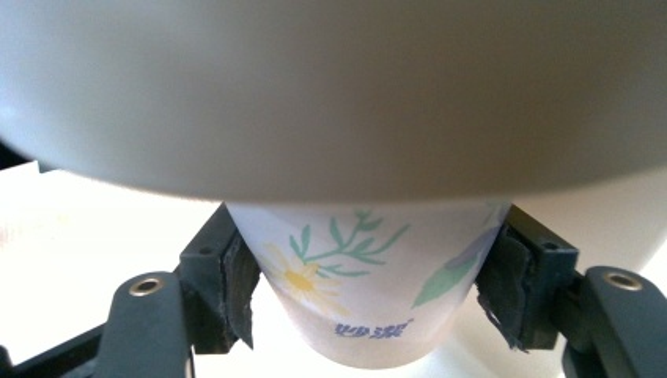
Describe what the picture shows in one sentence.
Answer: Two black gripper jaws hold a pale cup decorated with a yellow flower and green leaves, beneath a large, blurry grey curved surface that fills the top of the view.
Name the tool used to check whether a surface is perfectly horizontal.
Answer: a spirit level
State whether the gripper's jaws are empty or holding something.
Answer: holding something
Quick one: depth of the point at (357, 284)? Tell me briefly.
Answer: It's roughly 2.5 inches from the lens.
